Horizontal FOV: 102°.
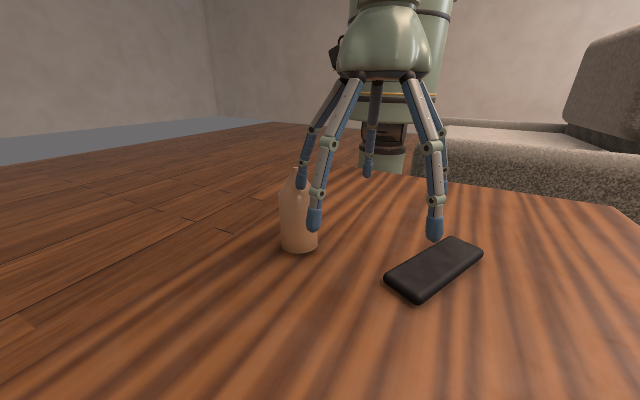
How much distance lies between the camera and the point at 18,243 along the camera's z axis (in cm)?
118.1

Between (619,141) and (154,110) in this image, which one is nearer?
(619,141)

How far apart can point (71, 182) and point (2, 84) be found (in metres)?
2.815

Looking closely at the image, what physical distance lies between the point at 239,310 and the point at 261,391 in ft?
0.325

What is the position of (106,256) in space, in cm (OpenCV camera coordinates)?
(-91.5, 24.2, 110.7)

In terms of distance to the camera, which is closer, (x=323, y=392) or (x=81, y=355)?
(x=323, y=392)

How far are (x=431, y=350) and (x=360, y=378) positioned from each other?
0.082m

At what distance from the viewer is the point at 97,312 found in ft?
2.746

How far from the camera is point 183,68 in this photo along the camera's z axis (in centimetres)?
527.6

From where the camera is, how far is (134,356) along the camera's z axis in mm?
252

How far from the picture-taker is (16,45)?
3.259 meters

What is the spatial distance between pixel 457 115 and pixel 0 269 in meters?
4.899

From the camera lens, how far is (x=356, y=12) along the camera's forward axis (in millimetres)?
710

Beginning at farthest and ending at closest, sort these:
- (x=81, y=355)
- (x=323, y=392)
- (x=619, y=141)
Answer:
(x=619, y=141) → (x=81, y=355) → (x=323, y=392)

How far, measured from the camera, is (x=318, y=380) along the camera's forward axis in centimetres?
23.5

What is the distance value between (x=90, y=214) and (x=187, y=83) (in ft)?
16.165

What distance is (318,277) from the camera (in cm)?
36.3

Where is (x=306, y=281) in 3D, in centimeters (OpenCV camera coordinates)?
(-1.9, 11.2, 35.5)

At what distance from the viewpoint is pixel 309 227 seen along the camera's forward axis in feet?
0.857

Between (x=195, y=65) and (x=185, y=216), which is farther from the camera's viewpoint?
(x=195, y=65)

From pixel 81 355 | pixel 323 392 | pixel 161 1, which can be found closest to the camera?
pixel 323 392

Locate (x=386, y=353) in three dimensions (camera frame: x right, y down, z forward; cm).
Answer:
(6.7, 15.5, 26.1)

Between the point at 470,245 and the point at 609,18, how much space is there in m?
4.744
